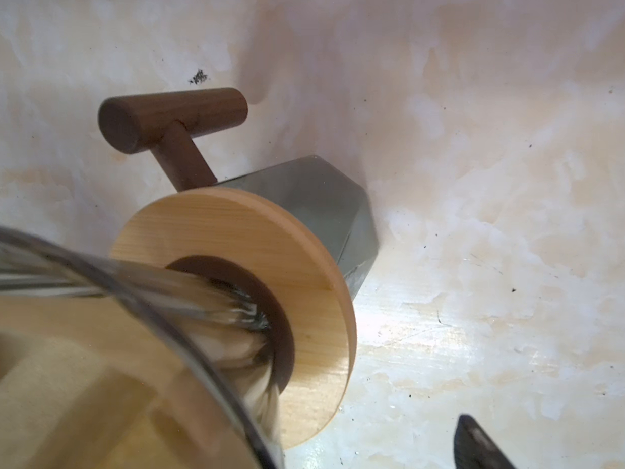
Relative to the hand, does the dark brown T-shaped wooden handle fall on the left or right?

left

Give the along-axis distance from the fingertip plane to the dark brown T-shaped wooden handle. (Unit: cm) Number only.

7.8

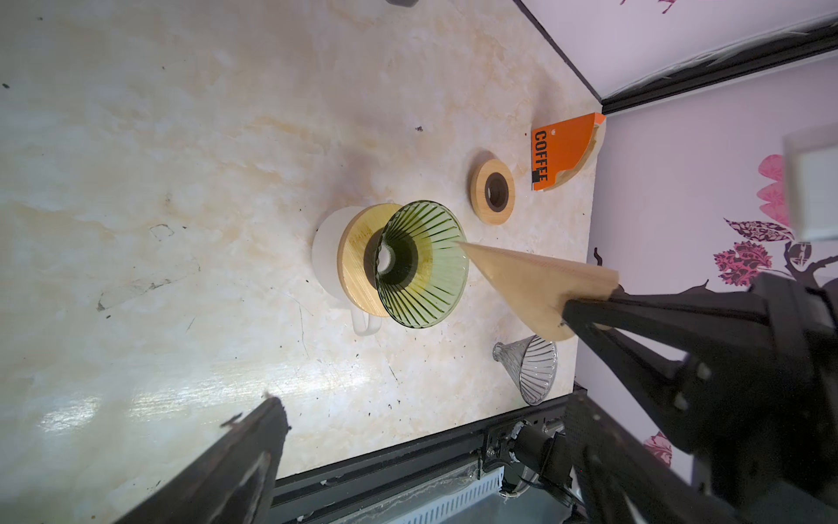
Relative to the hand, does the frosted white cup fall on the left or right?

left

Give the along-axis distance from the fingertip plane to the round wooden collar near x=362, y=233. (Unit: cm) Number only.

17.3

